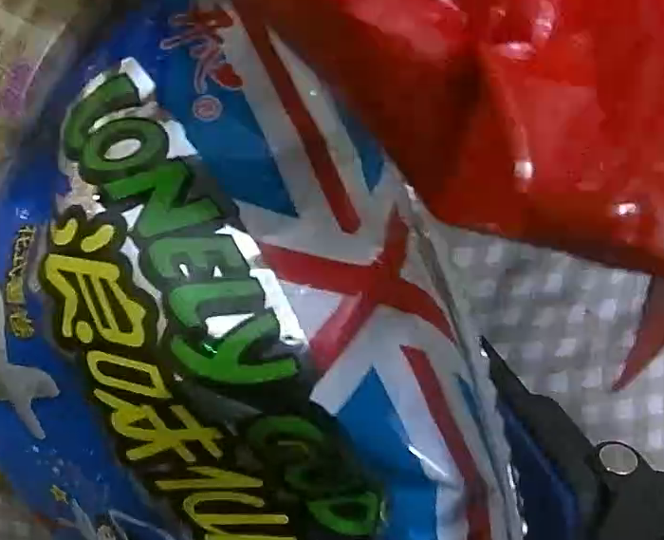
(1) Depth reading at the spot at (328,211) in cm? No need to be exact. Answer in JSON.
Solution: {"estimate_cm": 7}
(2) The spot at (71,278) — depth in cm? No need to be exact. Answer in JSON.
Solution: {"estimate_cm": 7}
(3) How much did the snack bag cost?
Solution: The photo can't show its price.
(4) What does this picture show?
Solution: It shows a close-up of a blue snack package with a British flag design beside a shiny red plastic item on a checked surface.
(5) Guess how far the blue bag at (217,347) is from the lens. Answer in cm. No need to be exact. Answer in JSON.
Solution: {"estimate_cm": 7}
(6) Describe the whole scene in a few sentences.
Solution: A shiny blue snack bag with a Union Jack style design and green and yellow lettering fills much of the view. A glossy red plastic item is at the upper right, and a grey and white checked surface shows behind them. Part of a black object with a round metal fastener is at the lower right.
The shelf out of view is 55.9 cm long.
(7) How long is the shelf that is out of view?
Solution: 55.9 cm
(8) Find the depth of the spot at (406,363). Answer in cm. No need to be exact. Answer in JSON.
Solution: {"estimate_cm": 7}
